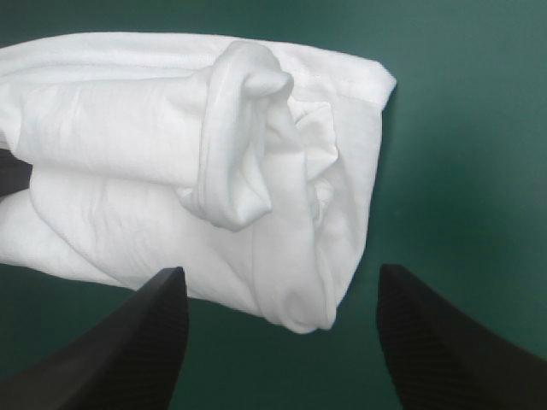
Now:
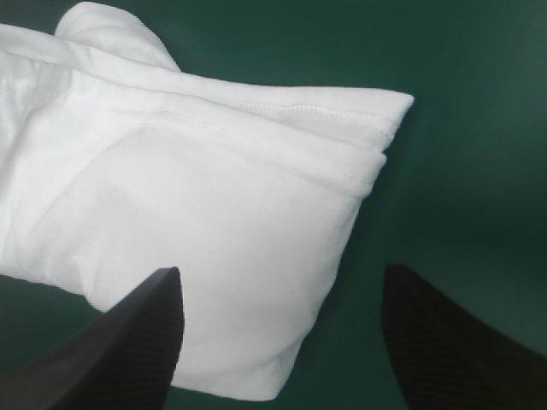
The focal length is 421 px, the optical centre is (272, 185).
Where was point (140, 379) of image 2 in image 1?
on the gripper
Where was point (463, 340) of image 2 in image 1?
on the gripper
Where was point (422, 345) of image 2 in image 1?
on the gripper
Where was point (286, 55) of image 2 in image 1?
out of view
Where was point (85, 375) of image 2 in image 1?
on the gripper
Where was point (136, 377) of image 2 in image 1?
on the gripper
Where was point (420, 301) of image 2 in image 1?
on the gripper
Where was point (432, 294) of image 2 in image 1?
on the gripper
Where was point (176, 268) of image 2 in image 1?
on the gripper
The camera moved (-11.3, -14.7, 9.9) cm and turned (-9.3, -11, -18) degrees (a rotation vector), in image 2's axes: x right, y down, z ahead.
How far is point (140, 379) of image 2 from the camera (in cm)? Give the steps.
Same point in image 1: it moves with the camera, so can't triangulate
Depth ≈ 9.1 cm
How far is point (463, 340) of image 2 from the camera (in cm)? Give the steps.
Same point in image 1: it moves with the camera, so can't triangulate
Depth ≈ 8.0 cm
